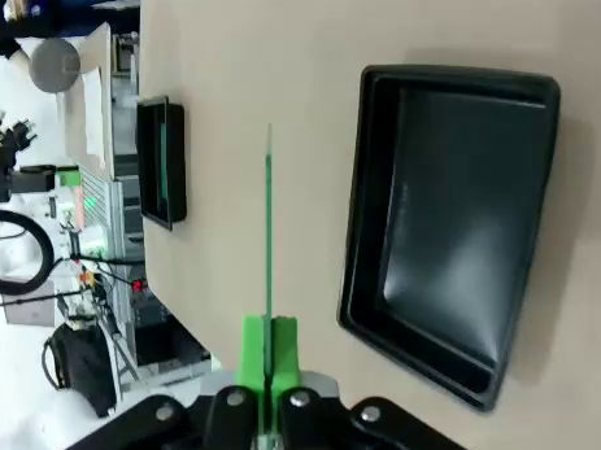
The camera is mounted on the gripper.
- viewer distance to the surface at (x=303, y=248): 432 mm
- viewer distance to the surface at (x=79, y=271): 1959 mm
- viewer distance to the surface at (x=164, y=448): 96 mm
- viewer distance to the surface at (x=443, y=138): 286 mm
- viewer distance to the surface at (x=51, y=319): 2700 mm
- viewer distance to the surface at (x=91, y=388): 1760 mm
